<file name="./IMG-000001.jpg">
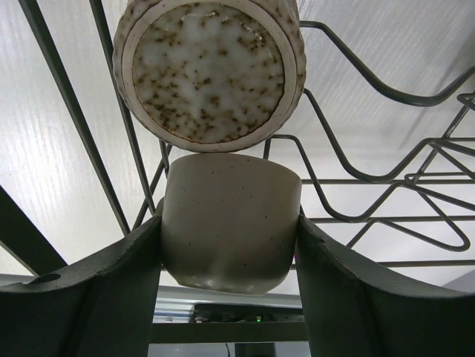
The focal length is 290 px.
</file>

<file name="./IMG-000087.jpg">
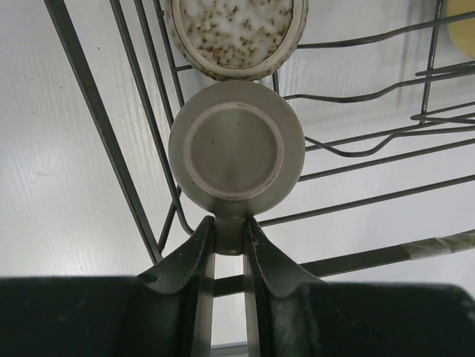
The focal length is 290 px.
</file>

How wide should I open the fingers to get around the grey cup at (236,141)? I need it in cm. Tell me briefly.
From the image, the width of the grey cup at (236,141) is estimated at 5.5 cm.
